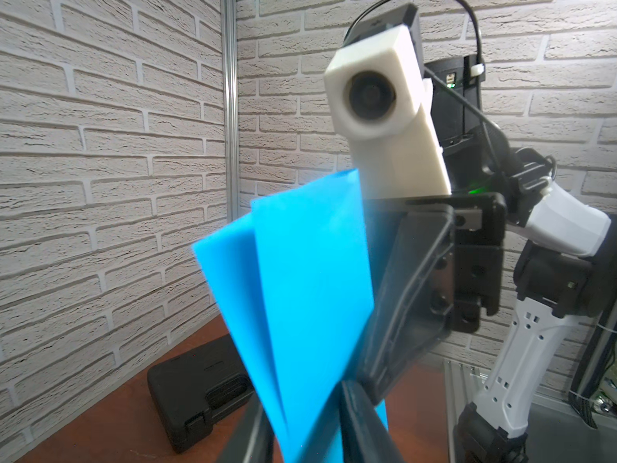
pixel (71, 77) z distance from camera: 499 millimeters.
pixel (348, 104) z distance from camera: 116 millimeters.
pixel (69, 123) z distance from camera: 504 millimeters.
